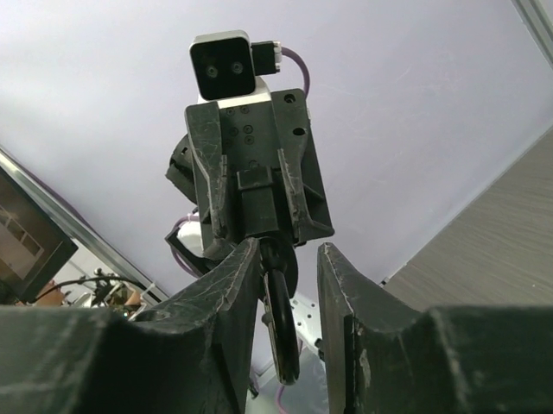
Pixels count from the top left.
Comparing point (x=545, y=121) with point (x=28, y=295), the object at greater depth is point (x=545, y=121).
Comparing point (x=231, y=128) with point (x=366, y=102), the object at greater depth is point (x=366, y=102).
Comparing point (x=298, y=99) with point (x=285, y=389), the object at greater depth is point (x=285, y=389).
